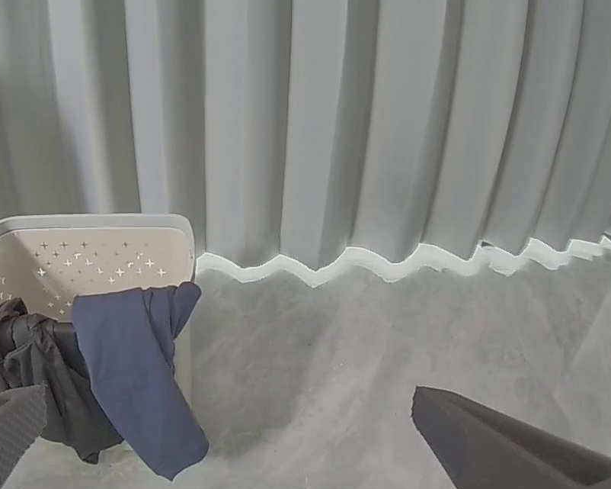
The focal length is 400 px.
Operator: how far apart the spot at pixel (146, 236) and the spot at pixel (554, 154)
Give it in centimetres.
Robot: That's roughly 112.5cm.
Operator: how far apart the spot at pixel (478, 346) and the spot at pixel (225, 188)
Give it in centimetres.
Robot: That's roughly 74.5cm.
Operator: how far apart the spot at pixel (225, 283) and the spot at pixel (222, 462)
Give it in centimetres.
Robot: That's roughly 53.1cm.
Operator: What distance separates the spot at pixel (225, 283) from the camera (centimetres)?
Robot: 109.0cm or so.
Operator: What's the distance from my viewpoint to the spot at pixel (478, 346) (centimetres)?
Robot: Its depth is about 95.4cm.
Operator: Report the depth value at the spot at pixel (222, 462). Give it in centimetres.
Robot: Its depth is about 64.4cm.
